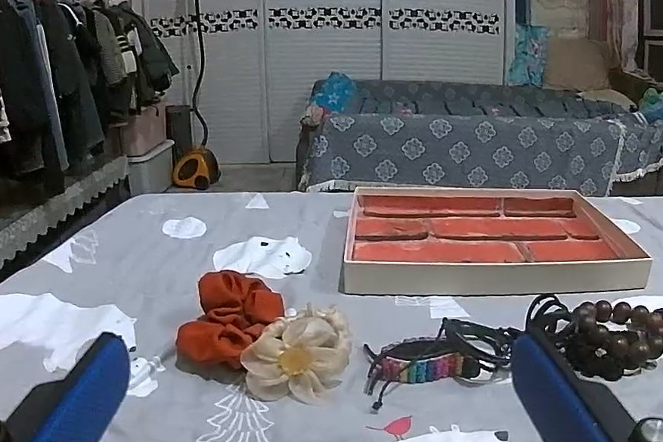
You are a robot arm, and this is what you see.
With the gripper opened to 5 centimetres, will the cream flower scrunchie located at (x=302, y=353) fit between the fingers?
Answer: no
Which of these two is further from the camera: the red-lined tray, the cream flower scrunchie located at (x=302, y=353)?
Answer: the red-lined tray
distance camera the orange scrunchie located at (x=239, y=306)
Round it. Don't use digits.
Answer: thirty-six centimetres
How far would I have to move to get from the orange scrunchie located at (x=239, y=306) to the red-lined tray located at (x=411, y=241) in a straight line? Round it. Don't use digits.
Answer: twenty-six centimetres
